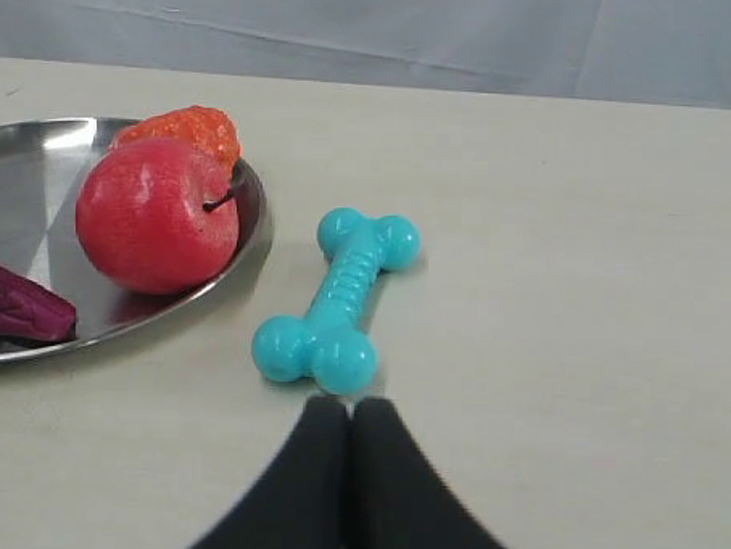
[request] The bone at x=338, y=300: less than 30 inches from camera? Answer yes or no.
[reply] Yes.
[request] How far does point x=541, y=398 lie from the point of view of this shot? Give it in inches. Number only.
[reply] 14.7
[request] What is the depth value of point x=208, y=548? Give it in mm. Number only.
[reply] 75
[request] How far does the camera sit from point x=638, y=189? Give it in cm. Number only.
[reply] 53.8
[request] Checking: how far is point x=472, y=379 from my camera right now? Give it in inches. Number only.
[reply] 15.0
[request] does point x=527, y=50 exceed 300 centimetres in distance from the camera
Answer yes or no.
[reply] No.
